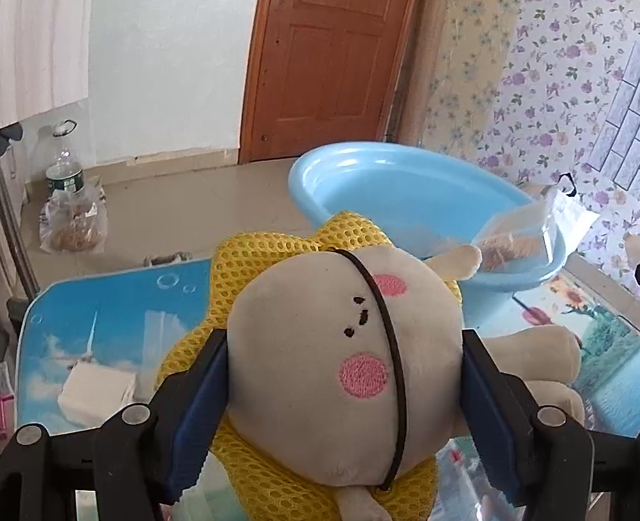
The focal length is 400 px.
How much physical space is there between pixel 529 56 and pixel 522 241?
1633mm

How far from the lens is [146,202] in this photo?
140.6 centimetres

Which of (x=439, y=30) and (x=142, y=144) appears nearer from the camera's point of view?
(x=142, y=144)

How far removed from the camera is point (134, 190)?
145.6 cm

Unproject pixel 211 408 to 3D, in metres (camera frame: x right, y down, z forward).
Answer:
(-0.027, 0.037, 0.093)

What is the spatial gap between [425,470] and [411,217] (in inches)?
14.30

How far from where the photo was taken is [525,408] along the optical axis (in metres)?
0.077

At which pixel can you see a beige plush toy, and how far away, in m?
[339, 370], 0.093 m

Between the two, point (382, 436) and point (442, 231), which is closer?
point (382, 436)

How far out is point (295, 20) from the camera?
4.851ft

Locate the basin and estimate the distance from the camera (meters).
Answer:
[403, 196], 0.435 meters

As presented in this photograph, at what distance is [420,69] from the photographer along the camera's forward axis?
1841 millimetres

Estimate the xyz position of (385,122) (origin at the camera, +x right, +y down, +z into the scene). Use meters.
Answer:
(0.367, -0.781, 2.131)

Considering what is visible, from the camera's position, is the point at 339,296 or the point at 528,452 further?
the point at 339,296

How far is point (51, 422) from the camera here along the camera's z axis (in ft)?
0.657

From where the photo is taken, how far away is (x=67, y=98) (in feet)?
2.477

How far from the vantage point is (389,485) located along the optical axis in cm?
9.3

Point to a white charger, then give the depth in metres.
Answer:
[95,386], 0.207 metres

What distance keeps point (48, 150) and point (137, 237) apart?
51.9 cm

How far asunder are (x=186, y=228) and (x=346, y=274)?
4.302 feet
